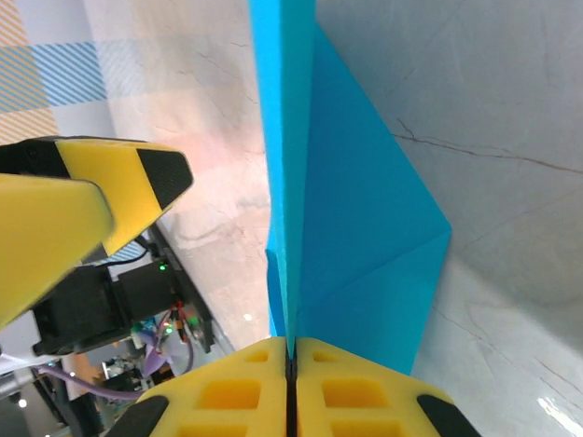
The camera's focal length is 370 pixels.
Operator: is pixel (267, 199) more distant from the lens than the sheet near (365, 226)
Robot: yes
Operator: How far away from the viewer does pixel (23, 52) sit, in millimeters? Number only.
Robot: 495
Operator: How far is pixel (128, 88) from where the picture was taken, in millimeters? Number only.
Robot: 389
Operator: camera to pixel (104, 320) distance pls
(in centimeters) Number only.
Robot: 37.9
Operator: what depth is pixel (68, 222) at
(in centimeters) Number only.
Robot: 9.3
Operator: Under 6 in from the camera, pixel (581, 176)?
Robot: yes
